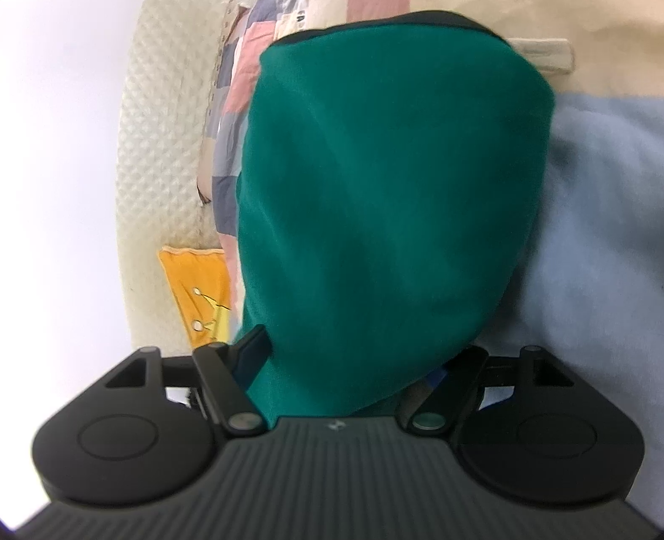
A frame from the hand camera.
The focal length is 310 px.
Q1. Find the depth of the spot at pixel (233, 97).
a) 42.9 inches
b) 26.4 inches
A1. b

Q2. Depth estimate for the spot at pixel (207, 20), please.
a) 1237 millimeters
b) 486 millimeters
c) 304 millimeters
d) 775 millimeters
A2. d

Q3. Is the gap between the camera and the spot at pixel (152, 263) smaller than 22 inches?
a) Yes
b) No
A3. b

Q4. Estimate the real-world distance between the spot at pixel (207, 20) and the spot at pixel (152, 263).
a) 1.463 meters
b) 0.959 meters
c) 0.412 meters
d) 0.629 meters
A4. b

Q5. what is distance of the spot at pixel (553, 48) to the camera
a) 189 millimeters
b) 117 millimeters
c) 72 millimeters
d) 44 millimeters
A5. c

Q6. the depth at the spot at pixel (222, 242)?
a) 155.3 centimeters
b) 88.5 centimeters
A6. b

